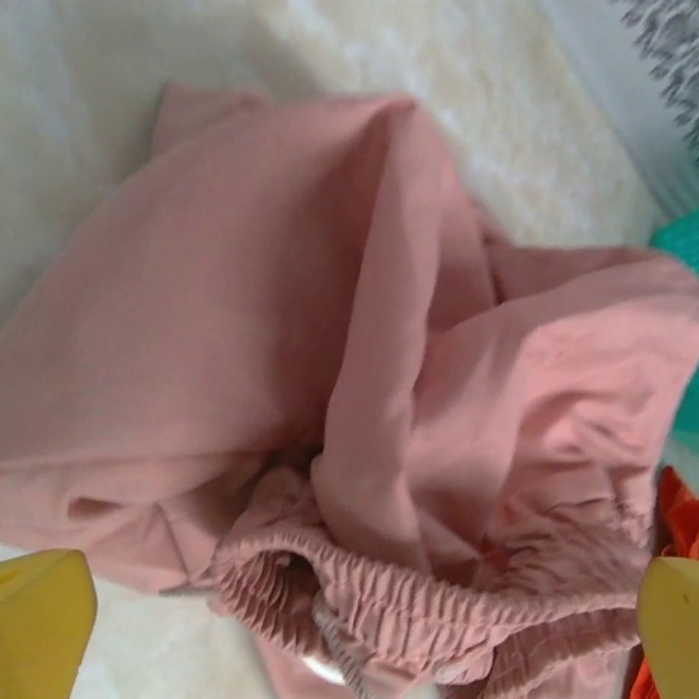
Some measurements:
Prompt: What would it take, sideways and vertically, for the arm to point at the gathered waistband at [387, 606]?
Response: Right 0.6 cm; down 5.1 cm.

